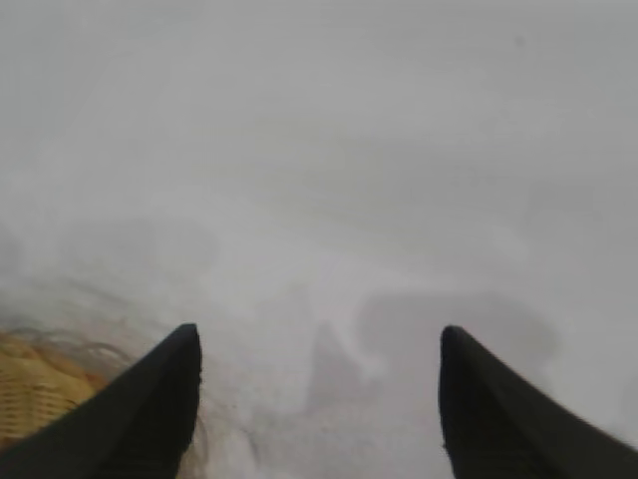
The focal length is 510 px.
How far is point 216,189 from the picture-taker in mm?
282

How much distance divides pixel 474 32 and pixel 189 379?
240 mm

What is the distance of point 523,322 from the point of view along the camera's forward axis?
0.22 metres

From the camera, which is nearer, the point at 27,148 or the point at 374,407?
the point at 374,407

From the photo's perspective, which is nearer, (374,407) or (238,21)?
(374,407)

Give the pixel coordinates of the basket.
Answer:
(35,390)

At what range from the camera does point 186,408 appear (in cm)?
10.8

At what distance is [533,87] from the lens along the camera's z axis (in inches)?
10.13

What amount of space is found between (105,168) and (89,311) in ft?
0.28

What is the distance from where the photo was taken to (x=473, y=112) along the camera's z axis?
10.27 inches

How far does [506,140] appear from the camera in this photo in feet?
0.83

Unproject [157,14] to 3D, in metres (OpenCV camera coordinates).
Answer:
(-0.107, -0.139, 0.335)

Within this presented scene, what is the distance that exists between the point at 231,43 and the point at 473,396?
271 mm

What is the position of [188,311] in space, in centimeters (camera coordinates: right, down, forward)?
(-6.8, 4.3, 26.3)

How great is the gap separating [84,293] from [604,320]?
0.26m

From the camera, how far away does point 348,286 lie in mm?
247

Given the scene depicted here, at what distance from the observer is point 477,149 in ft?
0.83
